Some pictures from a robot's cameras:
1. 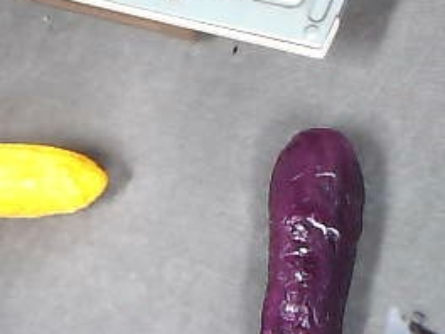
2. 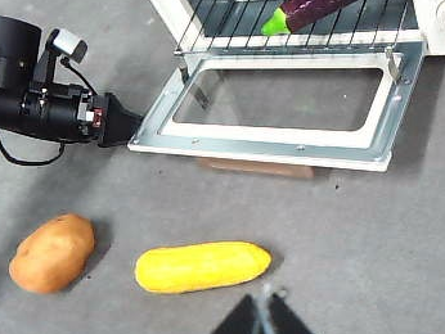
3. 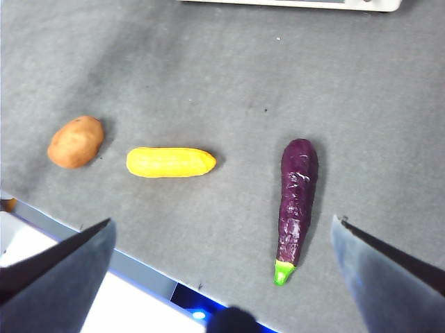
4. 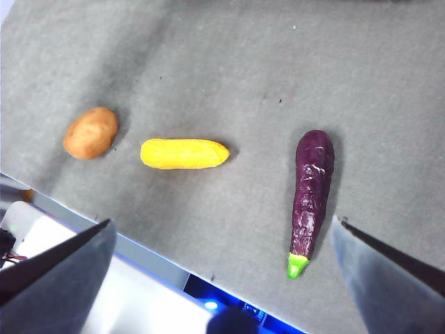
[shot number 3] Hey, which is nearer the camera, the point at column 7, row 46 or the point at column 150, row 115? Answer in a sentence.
When the point at column 7, row 46 and the point at column 150, row 115 are compared by distance to the camera, the closer is the point at column 150, row 115.
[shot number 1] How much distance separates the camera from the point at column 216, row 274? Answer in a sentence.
In camera coordinates, the point at column 216, row 274 has a depth of 39cm.
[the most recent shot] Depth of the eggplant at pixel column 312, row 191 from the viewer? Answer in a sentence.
The eggplant at pixel column 312, row 191 sits 34cm from the camera.
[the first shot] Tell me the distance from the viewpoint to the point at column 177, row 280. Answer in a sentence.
Relative to the camera, the point at column 177, row 280 sits at a depth of 39cm.
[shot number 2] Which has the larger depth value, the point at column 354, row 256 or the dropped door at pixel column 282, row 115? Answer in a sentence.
Of the point at column 354, row 256 and the dropped door at pixel column 282, row 115, the one with the larger depth is the dropped door at pixel column 282, row 115.
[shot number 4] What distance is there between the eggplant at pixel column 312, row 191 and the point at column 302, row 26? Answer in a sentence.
Going straight from the eggplant at pixel column 312, row 191 to the point at column 302, row 26 covers 25cm.
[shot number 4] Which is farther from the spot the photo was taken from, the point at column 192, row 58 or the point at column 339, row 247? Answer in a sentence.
Of the point at column 192, row 58 and the point at column 339, row 247, the one sitting further away is the point at column 192, row 58.
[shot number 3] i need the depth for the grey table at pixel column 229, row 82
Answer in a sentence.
In camera coordinates, the grey table at pixel column 229, row 82 has a depth of 47cm.
